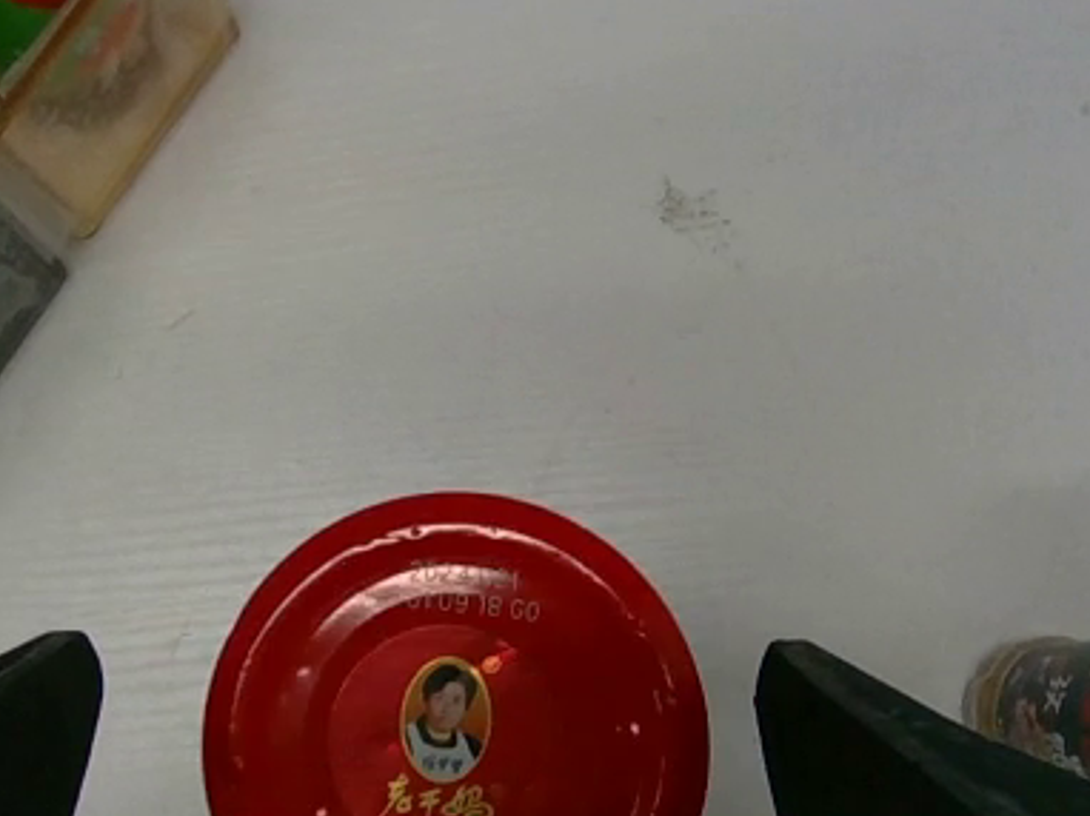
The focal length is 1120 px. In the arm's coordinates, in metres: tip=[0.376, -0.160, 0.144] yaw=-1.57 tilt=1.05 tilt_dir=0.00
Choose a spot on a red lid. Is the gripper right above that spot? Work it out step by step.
Red lid: pixel (457, 717)
Spot straight below the gripper: (425, 661)
Offset right in the picture ≈ 0.005 m
Offset up in the picture ≈ -0.007 m
Picture right, in the arm's axes = (cos(yaw), sin(yaw)) = (cos(-1.57), sin(-1.57)) = (0.001, -1.000)
Picture up, in the arm's axes = (-sin(yaw), cos(yaw)) = (1.000, 0.001)
Move = offset right × picture right + offset up × picture up = 0.005 × (0.001, -1.000) + (-0.007) × (1.000, 0.001) = (-0.007, -0.005) m
Goal = tip + move = (0.376, -0.160) + (-0.007, -0.005) = (0.369, -0.165) m
Distance to move = √((-0.007)² + (-0.005)²) = 0.009 m
Lined up (within 0.02 m)? 0.009 < 0.02, so yes
